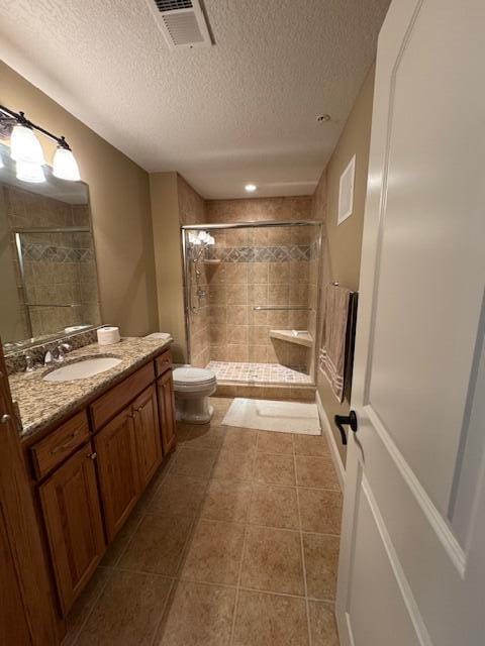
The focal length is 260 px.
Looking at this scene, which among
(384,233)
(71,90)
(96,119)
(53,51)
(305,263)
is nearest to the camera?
(384,233)

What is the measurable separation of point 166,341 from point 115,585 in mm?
1268

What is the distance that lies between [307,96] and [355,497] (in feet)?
6.58

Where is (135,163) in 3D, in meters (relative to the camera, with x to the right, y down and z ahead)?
(-0.96, -1.44, 2.35)

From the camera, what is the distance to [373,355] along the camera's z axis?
73cm

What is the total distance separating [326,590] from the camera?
120 centimetres

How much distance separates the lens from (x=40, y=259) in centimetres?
151

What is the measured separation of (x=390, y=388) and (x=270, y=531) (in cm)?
135

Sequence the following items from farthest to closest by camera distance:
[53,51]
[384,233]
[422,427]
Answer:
1. [53,51]
2. [384,233]
3. [422,427]

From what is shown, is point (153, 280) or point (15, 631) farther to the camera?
point (153, 280)

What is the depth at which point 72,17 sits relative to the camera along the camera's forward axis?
105 centimetres

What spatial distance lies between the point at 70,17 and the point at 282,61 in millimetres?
916

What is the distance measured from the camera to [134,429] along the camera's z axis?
58.3 inches

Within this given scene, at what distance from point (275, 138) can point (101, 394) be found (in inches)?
82.3

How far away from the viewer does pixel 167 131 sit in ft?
6.11

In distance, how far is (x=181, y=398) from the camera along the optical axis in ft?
7.80

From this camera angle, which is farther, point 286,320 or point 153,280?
point 286,320

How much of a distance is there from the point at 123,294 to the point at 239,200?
7.02 feet

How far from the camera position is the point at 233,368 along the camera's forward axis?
3568 millimetres

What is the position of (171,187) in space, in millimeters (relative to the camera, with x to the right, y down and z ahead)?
(-702, -1340, 2572)

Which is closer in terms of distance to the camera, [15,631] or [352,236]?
[15,631]

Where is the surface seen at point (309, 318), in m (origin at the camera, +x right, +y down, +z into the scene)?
(0.89, -0.06, 3.46)

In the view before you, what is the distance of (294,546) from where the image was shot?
1.40m
